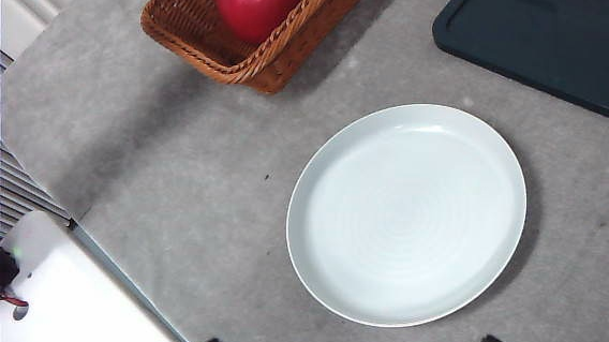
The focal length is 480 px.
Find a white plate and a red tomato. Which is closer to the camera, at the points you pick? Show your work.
White plate: at (409, 205), depth ≈ 38.2 cm
Red tomato: at (253, 6), depth ≈ 45.6 cm
Comparison: 38.2 < 45.6
Closer: white plate
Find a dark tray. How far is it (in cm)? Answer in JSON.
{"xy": [602, 44], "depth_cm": 37.8}
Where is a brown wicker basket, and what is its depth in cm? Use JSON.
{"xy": [179, 17], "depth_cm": 52.3}
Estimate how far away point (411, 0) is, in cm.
47.0
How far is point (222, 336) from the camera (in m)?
0.398
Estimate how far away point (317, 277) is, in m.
0.378
